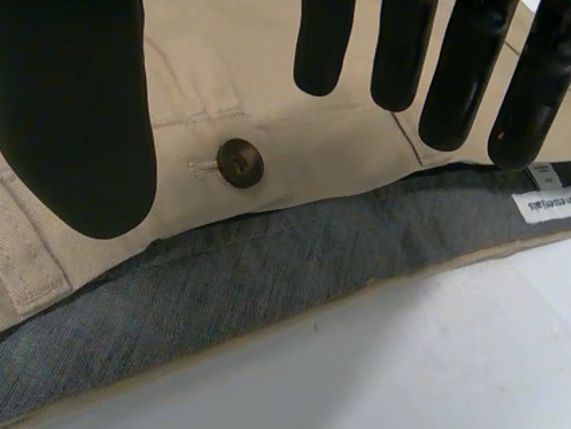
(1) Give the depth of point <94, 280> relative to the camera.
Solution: ~150 millimeters
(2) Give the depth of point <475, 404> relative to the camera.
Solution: ~177 millimeters
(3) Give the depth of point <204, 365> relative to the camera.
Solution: ~154 millimeters
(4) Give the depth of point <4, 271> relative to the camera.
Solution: ~138 millimeters
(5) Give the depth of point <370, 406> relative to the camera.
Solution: ~164 millimeters
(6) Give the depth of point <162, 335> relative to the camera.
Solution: ~149 millimeters
